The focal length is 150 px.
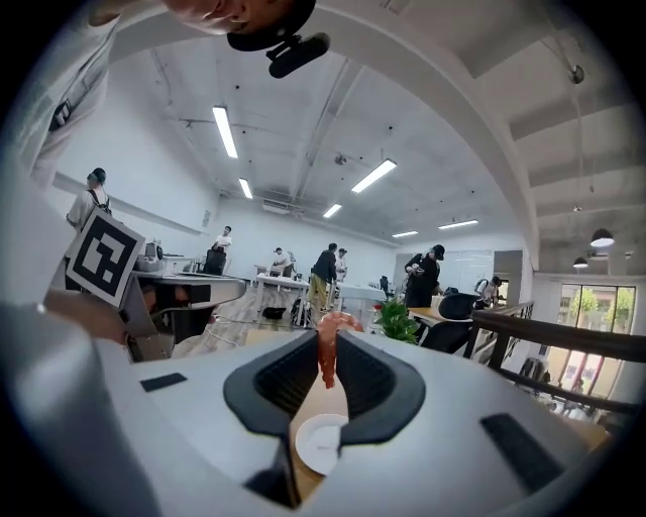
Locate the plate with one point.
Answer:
(321, 445)

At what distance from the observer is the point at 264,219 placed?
5.696m

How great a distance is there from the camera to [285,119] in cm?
213.6

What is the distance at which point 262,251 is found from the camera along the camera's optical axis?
569.2 cm

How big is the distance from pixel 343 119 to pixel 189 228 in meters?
5.127

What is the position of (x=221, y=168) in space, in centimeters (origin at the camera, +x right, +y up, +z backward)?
(-313.1, 268.6, -367.2)

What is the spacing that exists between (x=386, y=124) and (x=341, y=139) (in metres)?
0.937

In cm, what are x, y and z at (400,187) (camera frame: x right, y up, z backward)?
(211.0, 200.0, -387.4)

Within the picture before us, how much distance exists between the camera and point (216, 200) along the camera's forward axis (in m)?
4.976

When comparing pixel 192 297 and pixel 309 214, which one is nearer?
pixel 192 297

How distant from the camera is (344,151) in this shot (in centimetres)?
301.3

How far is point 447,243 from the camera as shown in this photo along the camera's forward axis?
4709 millimetres

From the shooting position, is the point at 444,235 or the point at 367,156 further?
the point at 444,235

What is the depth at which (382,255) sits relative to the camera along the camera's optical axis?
6648 mm

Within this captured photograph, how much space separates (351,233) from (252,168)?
438.8cm

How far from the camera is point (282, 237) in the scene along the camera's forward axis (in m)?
5.834

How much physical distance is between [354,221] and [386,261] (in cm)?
228.6
